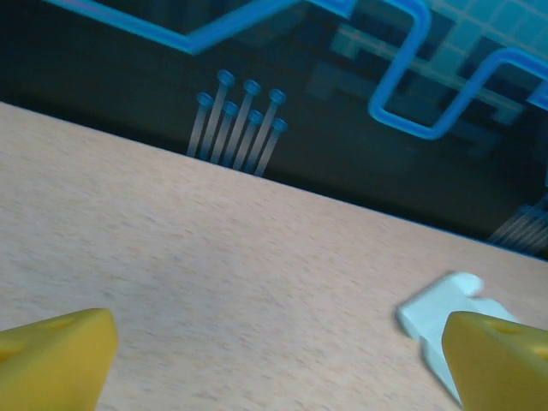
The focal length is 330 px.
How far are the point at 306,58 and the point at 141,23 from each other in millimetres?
208

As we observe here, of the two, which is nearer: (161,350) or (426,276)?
(161,350)

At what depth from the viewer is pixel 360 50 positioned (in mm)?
429

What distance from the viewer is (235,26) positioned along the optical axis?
40.6cm

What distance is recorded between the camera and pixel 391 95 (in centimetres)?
47.0

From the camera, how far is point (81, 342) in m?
0.079

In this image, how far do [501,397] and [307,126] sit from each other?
45.5 cm

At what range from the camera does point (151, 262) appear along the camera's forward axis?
0.342 m

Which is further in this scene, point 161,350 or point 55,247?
point 55,247

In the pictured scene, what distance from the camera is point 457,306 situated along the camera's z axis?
1.547 feet

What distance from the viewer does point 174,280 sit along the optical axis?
337mm

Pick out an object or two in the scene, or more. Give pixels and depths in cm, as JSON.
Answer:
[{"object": "paper box", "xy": [437, 312], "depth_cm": 44.7}]

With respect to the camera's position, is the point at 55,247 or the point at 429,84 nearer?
the point at 55,247

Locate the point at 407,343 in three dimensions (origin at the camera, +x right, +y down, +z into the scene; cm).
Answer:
(15.7, 16.3, 38.9)

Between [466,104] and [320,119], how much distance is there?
0.214 meters

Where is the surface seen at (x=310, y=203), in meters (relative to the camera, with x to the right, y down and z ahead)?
(0.057, -0.003, 0.524)

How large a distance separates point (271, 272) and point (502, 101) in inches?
16.46

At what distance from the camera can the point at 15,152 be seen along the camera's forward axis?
0.379 metres
